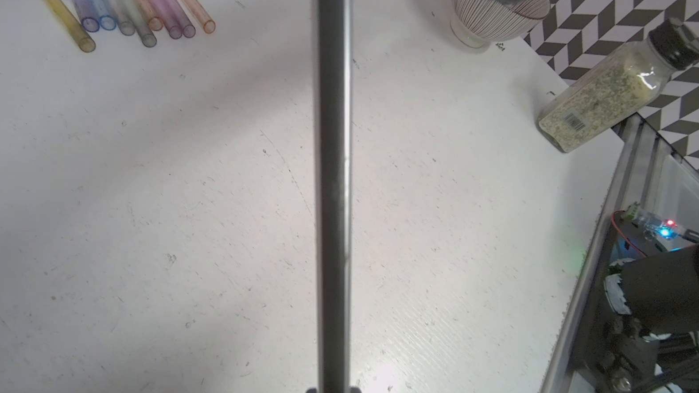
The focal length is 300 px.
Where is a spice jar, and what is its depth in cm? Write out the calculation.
Position in the image: (611, 86)
Opposite edges: (600, 61), (639, 109)
Size in pixels = sqrt((639 - 600)^2 + (109 - 61)^2) = 62 px
Actual size ≈ 5.9 cm
Distance = focal length * actual size / size in pixels = 300 * 5.9 / 62 = 28.5 cm
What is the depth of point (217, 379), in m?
0.163
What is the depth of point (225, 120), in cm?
21.7
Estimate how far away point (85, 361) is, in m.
0.148
